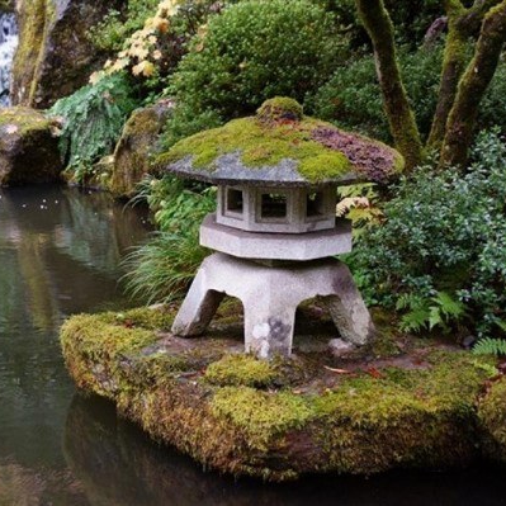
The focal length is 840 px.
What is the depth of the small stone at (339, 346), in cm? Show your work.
Endpoints: (328, 347), (354, 347)
True span ≈ 18.2 cm
Span in the image = 354 − 328 = 26 px
Depth = focal length × true span / span in the image = 840 × 18.2 / 26 = 588.0 cm
